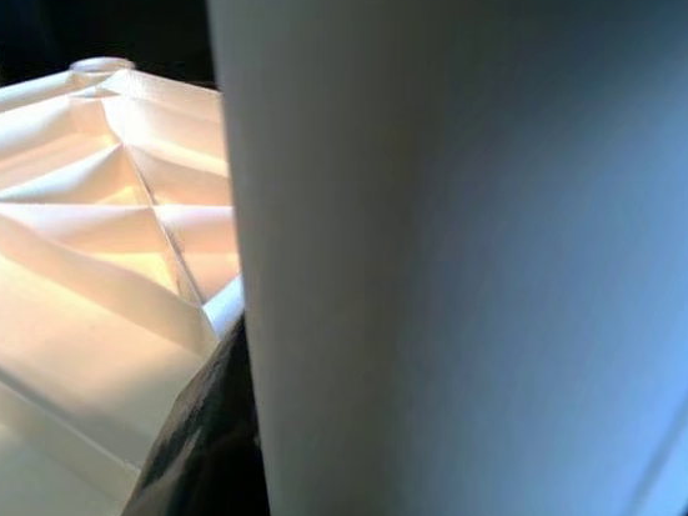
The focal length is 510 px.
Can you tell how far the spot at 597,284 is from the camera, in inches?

2 in

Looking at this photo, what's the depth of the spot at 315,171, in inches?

2 in

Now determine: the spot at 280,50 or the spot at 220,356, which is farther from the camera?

the spot at 220,356

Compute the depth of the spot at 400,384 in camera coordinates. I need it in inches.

2 in

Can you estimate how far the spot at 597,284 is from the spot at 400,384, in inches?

1 in

